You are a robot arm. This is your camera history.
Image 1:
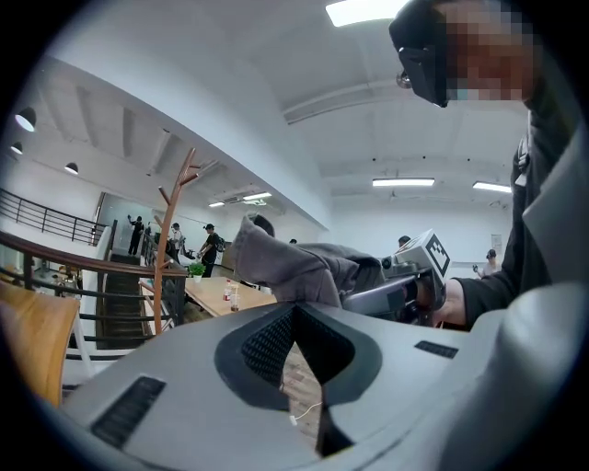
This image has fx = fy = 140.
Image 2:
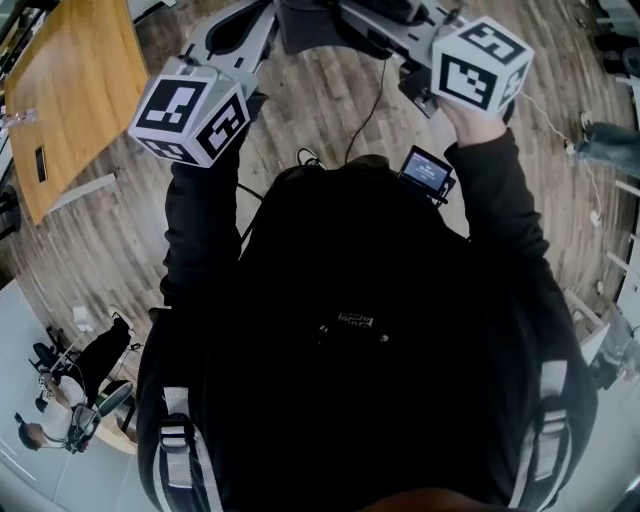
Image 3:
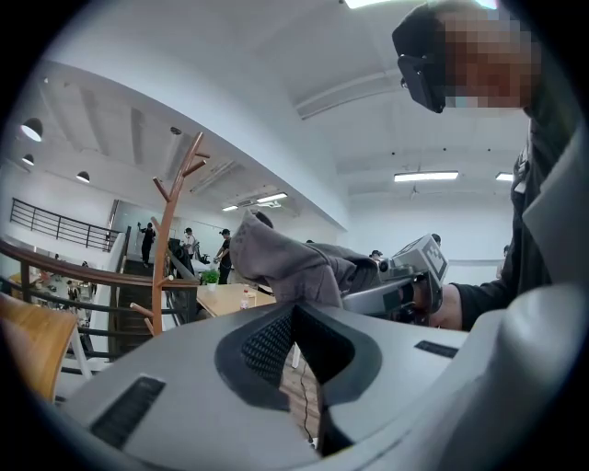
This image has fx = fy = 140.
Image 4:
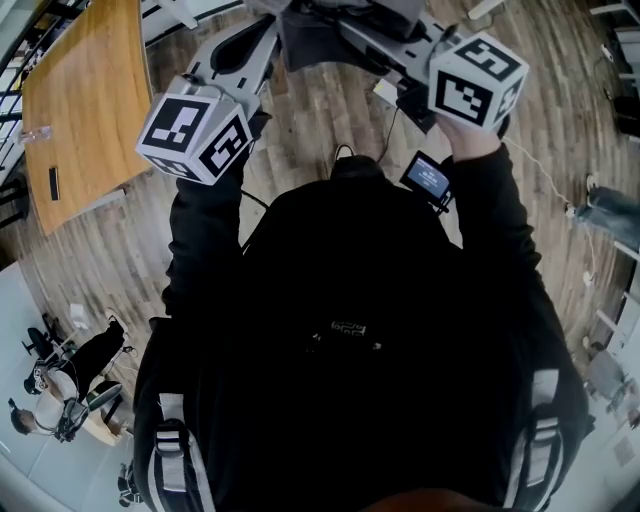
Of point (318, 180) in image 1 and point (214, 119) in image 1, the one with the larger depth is point (318, 180) in image 1.
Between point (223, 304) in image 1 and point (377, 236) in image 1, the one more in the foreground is point (223, 304) in image 1.
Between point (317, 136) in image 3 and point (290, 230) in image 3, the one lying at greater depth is point (290, 230) in image 3.
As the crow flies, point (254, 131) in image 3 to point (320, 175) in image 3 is 1.45 metres.
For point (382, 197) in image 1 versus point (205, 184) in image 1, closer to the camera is point (382, 197) in image 1.
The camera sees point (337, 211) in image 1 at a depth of 4.09 metres.
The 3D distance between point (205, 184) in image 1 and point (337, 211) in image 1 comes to 4.99 metres.
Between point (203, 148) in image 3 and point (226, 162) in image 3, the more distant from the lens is point (226, 162) in image 3.
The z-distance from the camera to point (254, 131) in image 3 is 1.22 metres.
